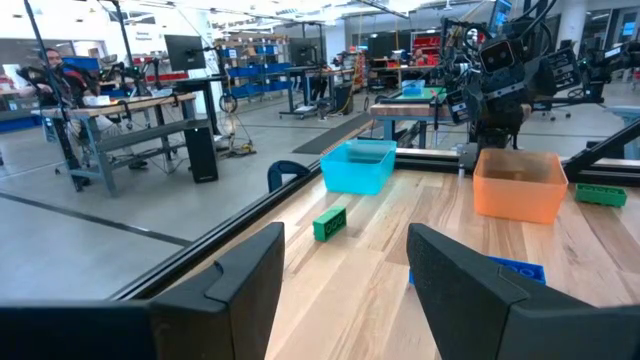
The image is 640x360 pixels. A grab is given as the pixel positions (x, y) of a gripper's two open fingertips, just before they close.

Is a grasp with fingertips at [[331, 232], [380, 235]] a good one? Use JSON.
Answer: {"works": false, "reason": "finger_hits_object"}

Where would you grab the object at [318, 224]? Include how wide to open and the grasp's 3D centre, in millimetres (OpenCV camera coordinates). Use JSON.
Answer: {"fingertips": [[308, 224], [353, 228]], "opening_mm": 73, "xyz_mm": [14, 68, 511]}

